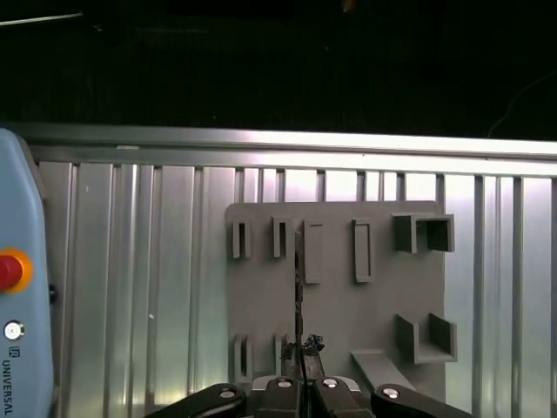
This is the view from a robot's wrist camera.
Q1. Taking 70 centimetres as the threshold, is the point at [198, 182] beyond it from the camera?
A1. No

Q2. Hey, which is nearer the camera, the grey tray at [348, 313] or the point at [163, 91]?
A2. grey tray at [348, 313]

